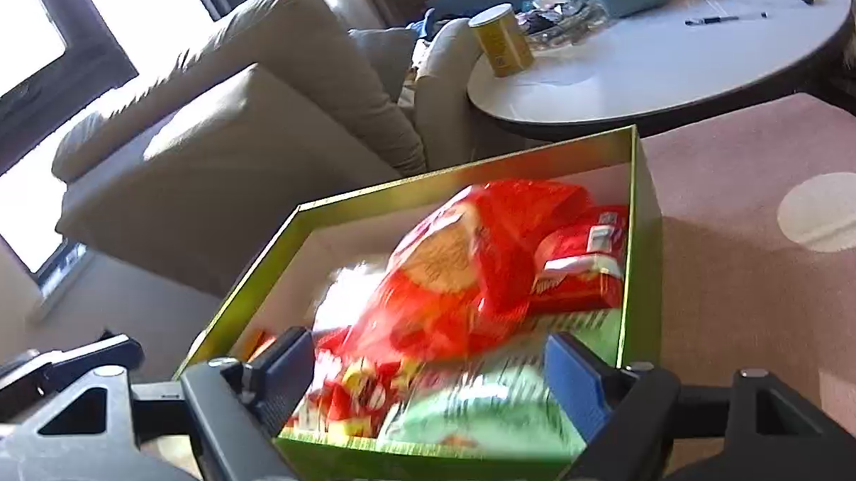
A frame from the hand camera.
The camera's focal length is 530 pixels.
Q: If this photo were rotated 180 degrees, which side would the red snack bag at (579, 261) be on, right or left?
A: left
Q: Tapping the pink cloth at (796, 305) on its right edge sends it which way, away from the centre or toward the centre of the image?
A: toward the centre
Q: Relative to the red snack bag at (579, 261), is the camera's pointing error a leftward one?
A: yes
